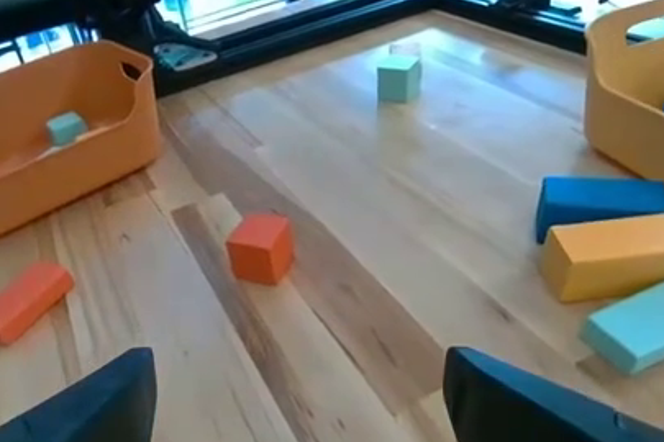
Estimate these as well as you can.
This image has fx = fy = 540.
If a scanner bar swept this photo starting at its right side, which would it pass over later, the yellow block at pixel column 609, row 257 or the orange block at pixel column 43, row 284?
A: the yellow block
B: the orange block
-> B
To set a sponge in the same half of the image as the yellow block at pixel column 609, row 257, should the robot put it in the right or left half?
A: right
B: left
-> A
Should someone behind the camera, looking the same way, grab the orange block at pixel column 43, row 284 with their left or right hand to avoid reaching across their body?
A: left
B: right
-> A
